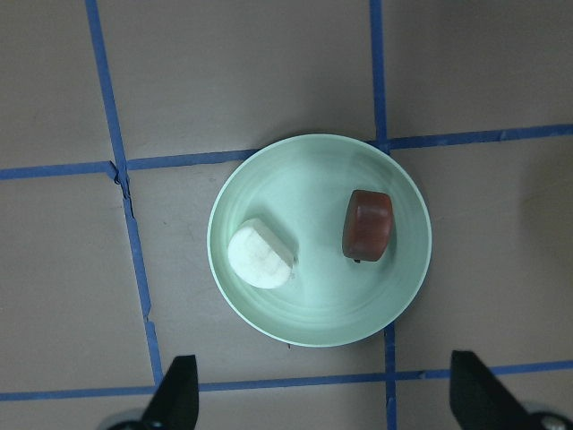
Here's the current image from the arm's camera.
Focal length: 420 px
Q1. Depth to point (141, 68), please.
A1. roughly 35.9 cm

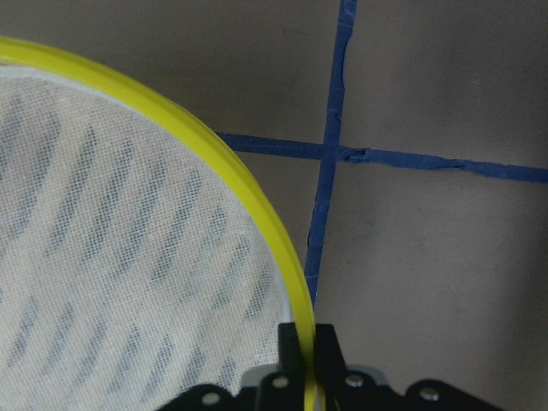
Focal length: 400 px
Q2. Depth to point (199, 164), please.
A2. roughly 14.7 cm

